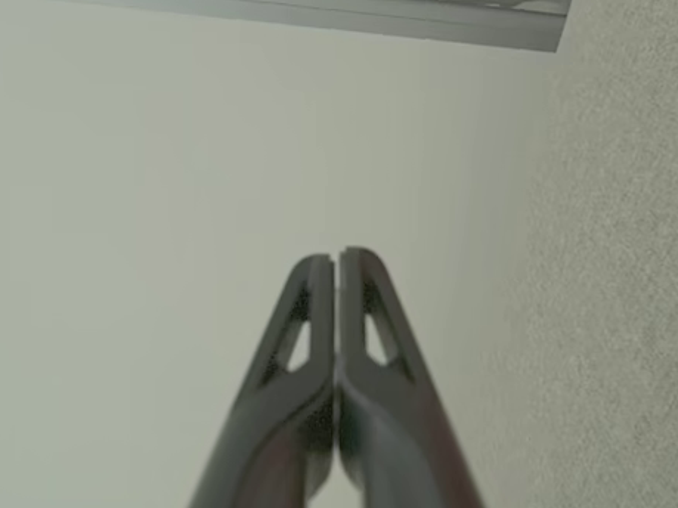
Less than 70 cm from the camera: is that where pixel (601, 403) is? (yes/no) yes
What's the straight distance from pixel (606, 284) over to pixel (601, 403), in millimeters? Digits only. 47
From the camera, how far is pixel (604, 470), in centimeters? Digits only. 29.2
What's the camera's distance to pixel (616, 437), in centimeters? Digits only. 28.6
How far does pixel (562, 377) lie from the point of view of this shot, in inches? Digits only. 13.4
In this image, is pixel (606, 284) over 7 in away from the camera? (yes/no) yes
